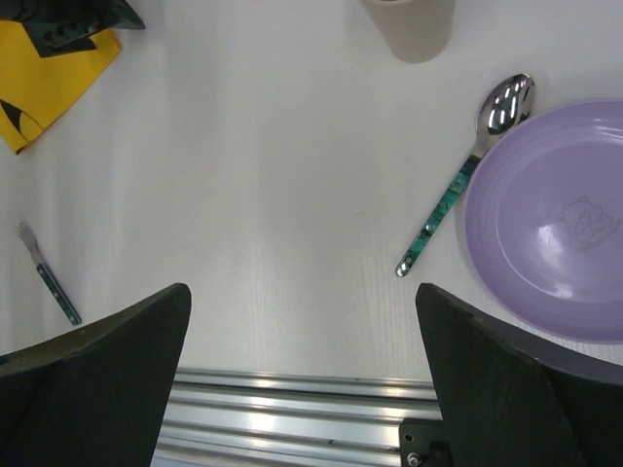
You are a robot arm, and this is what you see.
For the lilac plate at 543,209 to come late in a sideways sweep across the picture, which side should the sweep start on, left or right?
Left

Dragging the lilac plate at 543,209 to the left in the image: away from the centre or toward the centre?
Toward the centre

